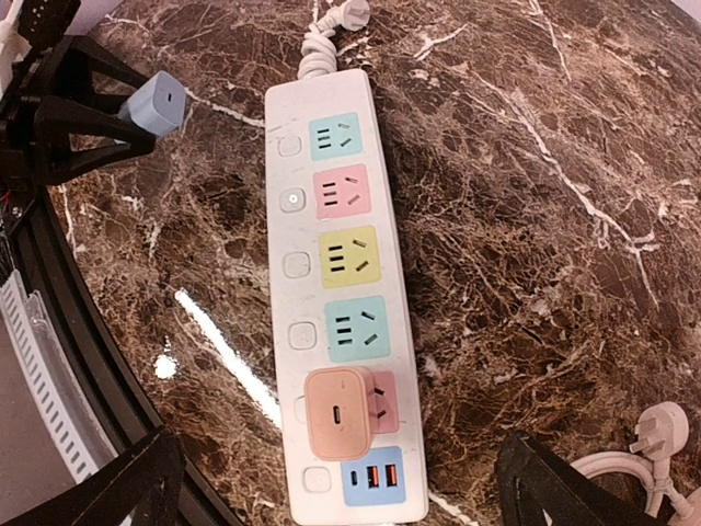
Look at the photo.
the pink plug at column 337, row 412 offset from fingertips along pointing direction: 50 mm
